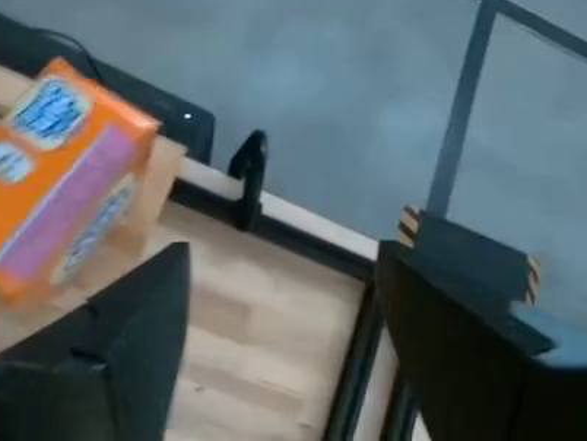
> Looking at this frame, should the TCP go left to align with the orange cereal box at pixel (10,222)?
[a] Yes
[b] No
[a]
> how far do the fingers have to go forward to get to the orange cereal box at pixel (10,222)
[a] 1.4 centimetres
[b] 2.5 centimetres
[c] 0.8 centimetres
[b]
